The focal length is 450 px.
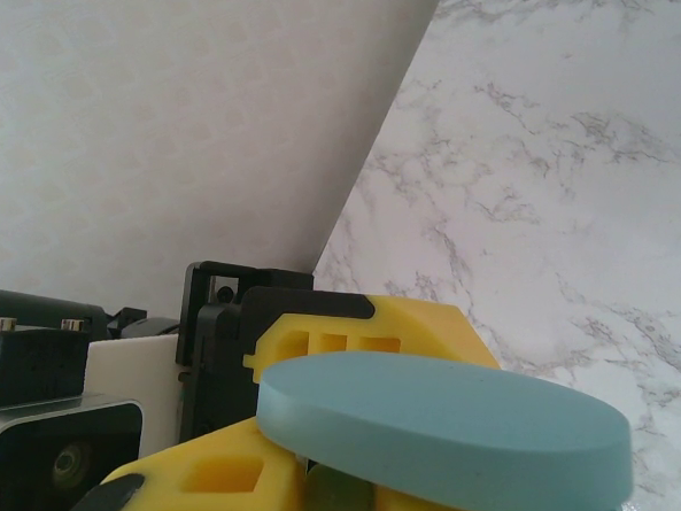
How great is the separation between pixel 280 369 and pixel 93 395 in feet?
0.20

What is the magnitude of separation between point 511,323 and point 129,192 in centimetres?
49.8

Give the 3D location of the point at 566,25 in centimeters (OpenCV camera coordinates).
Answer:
(22.7, -23.1, 45.3)

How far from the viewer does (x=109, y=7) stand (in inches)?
19.48

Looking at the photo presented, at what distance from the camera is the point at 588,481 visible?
0.05 meters

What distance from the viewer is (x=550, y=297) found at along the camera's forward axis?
40.9 cm

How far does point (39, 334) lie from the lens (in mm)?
101

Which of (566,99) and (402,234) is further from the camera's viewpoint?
(402,234)

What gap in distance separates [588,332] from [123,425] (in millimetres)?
374

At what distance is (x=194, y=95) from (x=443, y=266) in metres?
0.39

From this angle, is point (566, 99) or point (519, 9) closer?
point (566, 99)

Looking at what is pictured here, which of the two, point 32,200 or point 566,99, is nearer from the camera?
point 566,99

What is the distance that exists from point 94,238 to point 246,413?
56.8cm

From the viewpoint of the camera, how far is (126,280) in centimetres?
65.6

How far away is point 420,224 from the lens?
561 mm

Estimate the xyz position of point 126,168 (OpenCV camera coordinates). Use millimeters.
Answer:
(-278, -113, 583)

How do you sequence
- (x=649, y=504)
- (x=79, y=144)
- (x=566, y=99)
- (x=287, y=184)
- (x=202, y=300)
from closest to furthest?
1. (x=202, y=300)
2. (x=649, y=504)
3. (x=566, y=99)
4. (x=79, y=144)
5. (x=287, y=184)

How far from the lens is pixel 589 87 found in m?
0.42

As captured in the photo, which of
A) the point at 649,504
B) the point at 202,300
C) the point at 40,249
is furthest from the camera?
the point at 40,249

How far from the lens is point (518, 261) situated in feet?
1.45

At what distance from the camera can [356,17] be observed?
0.65m

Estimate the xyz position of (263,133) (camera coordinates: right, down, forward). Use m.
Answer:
(-0.112, -0.177, 0.656)

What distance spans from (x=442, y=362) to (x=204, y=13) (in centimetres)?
58.9
